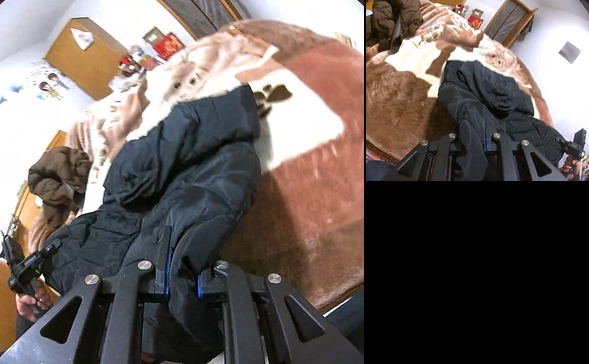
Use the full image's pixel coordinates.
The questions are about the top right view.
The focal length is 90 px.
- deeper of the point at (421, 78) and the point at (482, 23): The point at (482, 23).
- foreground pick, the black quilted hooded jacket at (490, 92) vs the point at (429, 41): The black quilted hooded jacket at (490, 92).
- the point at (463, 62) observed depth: 0.395 m.
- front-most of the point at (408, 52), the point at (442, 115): The point at (442, 115).
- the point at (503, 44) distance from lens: 2.711 m.
